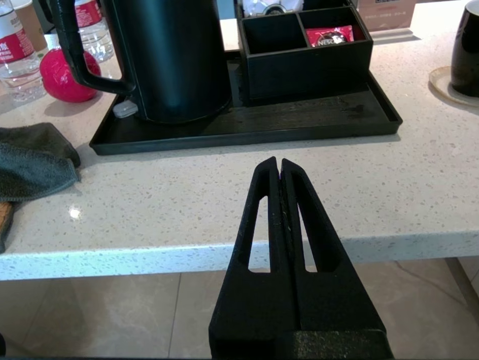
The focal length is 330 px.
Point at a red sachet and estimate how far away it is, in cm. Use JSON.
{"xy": [323, 36], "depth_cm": 46.2}
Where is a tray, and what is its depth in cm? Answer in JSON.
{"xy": [357, 113], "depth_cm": 40.8}
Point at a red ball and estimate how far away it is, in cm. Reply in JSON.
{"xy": [64, 88], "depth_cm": 42.9}
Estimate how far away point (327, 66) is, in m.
0.428
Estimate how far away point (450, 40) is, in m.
0.540
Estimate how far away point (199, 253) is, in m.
0.288
